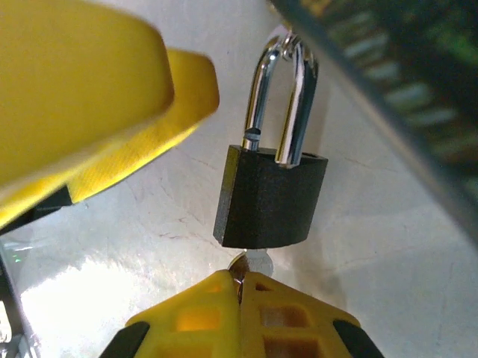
From the end effector fingertips to the metal shackle at [284, 44] it is 8 centimetres.
For a straight-on approach to the padlock at [271, 186], shift the end effector 1 centimetre to the right and 3 centimetres up.
